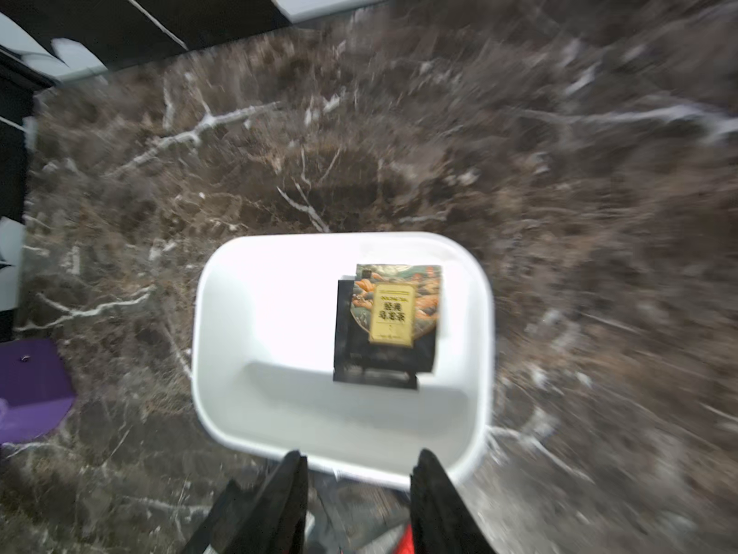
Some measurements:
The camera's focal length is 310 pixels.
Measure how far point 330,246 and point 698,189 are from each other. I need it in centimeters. 27.1 cm
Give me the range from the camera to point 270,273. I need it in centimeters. 31.3 cm
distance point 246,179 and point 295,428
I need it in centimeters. 24.9 cm
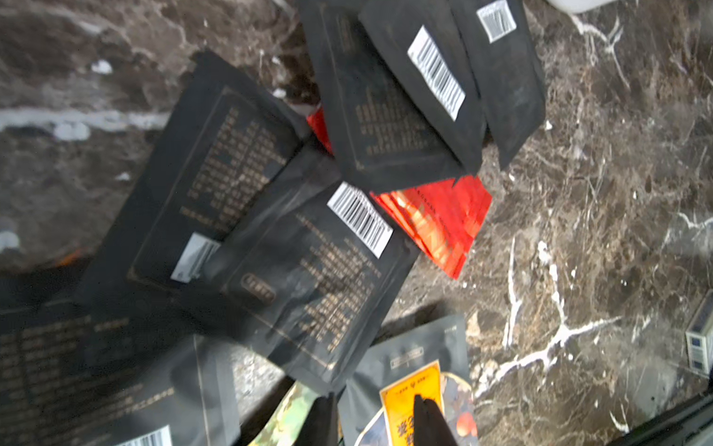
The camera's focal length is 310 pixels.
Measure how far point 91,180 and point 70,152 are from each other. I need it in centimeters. 0.9 cm
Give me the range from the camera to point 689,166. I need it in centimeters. 33.3 cm
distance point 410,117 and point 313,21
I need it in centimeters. 4.8 cm
